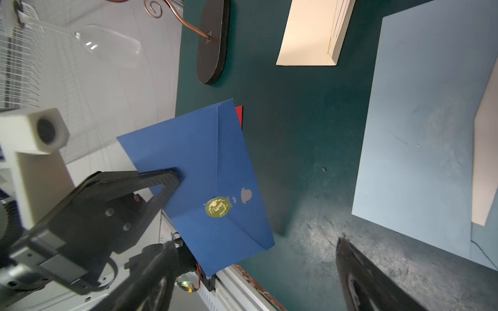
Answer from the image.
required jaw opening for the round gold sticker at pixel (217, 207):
3 centimetres
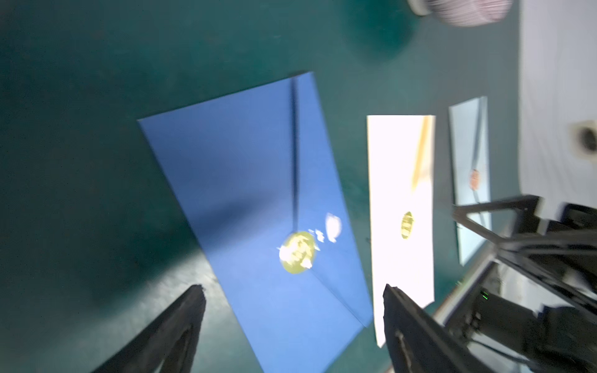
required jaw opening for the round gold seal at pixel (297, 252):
3 centimetres
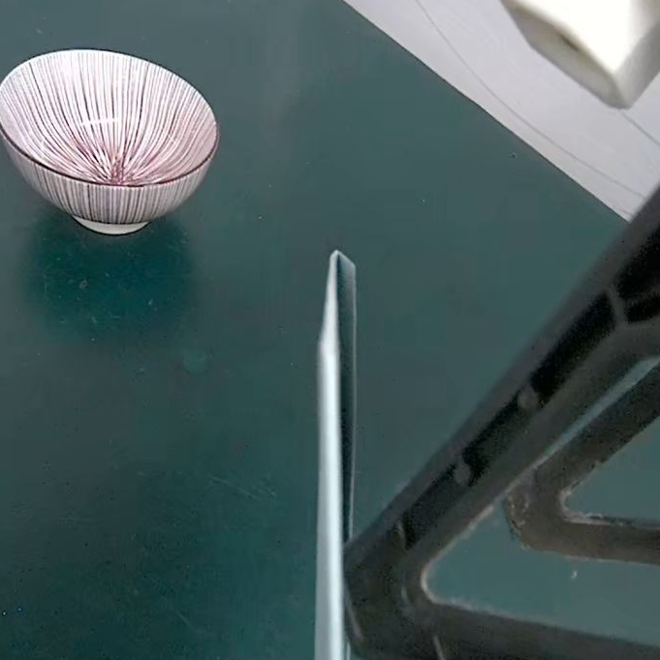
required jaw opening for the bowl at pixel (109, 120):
11 centimetres
